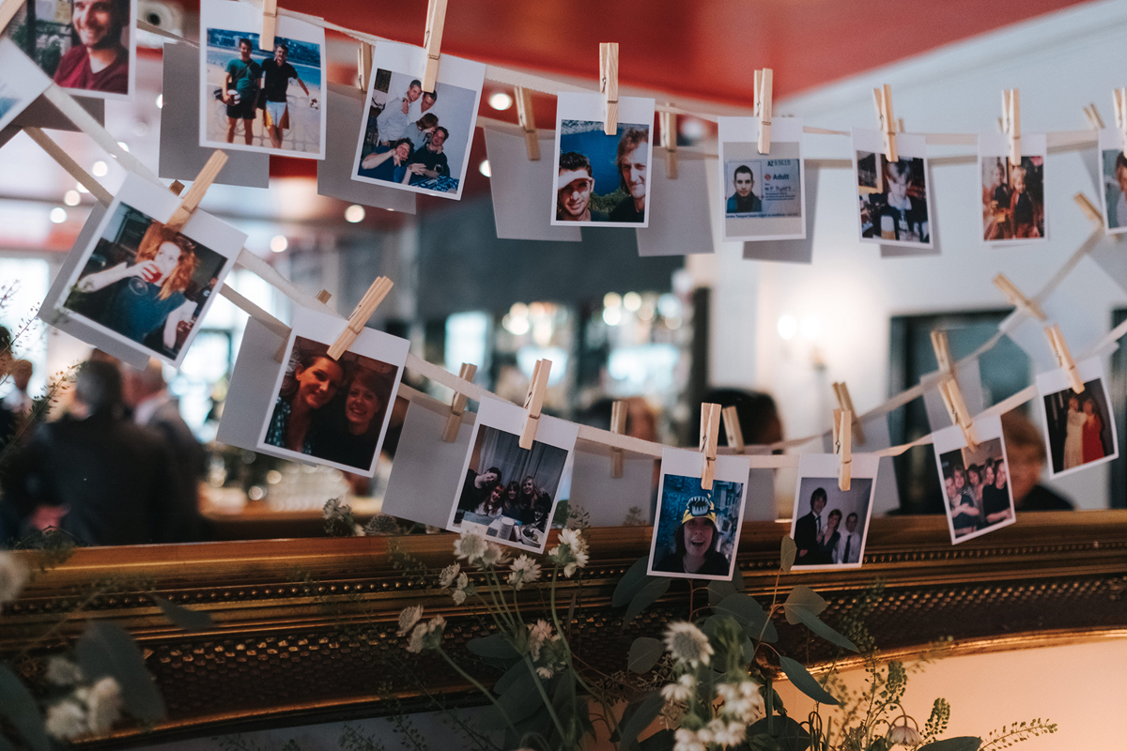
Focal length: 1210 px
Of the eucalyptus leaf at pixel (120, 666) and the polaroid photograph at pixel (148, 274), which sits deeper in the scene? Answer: The polaroid photograph
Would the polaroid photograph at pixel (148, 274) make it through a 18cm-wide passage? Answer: Yep
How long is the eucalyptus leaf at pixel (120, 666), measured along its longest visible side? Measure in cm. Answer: About 6.7cm
